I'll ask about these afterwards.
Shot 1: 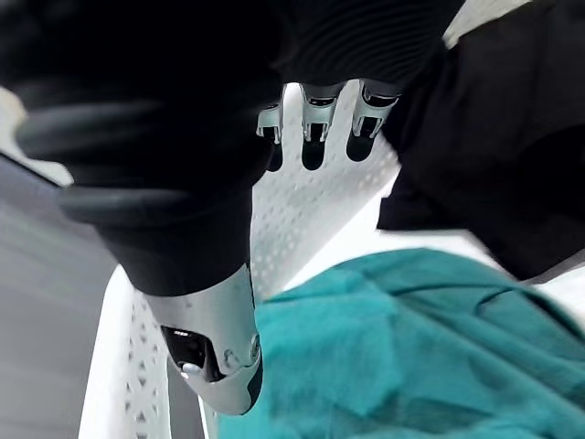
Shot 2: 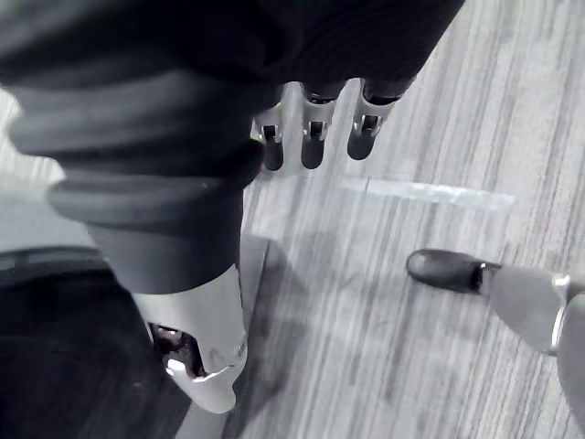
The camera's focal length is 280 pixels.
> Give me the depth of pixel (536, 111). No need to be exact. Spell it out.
Four hundred eighty-two millimetres
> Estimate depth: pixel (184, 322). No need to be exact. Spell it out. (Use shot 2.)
Sixty-eight millimetres
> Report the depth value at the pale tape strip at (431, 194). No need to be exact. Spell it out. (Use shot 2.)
Five hundred thirty-eight millimetres
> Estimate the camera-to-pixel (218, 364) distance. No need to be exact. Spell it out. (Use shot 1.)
Sixty-six millimetres
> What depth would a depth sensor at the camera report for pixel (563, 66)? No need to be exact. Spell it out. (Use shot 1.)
One hundred fifty-three millimetres
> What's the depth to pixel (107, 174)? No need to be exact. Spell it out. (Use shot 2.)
Fifty-three millimetres
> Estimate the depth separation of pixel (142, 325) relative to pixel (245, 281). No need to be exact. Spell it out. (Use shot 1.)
One hundred thirty-two millimetres
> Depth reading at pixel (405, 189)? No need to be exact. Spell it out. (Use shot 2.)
Five hundred sixty millimetres
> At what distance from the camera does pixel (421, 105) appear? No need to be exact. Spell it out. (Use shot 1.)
Two hundred twenty-four millimetres
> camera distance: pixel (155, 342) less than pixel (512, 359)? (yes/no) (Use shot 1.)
No
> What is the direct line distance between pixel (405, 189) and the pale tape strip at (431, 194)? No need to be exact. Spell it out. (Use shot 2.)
Forty-eight millimetres
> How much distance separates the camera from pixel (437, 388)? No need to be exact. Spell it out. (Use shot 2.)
Five hundred two millimetres
